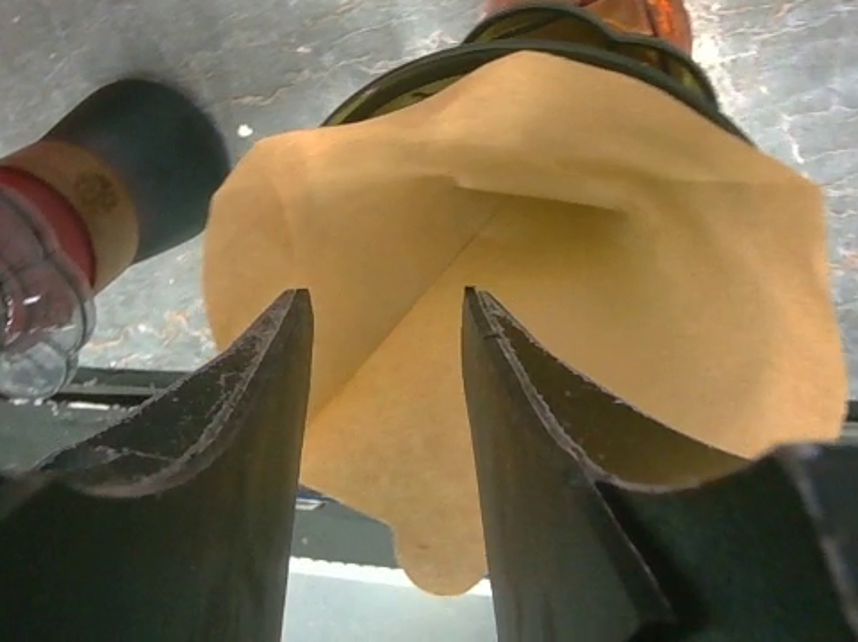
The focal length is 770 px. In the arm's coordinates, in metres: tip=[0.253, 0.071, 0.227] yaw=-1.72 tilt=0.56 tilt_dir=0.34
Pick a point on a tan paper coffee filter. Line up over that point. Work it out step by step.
Tan paper coffee filter: at (405, 204)
Going straight down, the gripper lands at: (410, 262)
Error right in the image ≈ 0.001 m
Error up in the image ≈ 0.015 m
Image right, in the arm's axes = (cos(yaw), sin(yaw)) = (cos(-1.72), sin(-1.72)) = (-0.149, -0.989)
Image up, in the arm's axes = (-sin(yaw), cos(yaw)) = (0.989, -0.149)
Move = error right * image right + error up * image up = 0.001 * (-0.149, -0.989) + 0.015 * (0.989, -0.149) = (0.015, -0.003) m
Target = tip + move = (0.253, 0.071) + (0.015, -0.003) = (0.268, 0.068) m
Length of the move = sqrt(0.015^2 + (-0.003)^2) = 0.015 m
Lined up already (within 0.02 m)? 0.015 < 0.02, so yes
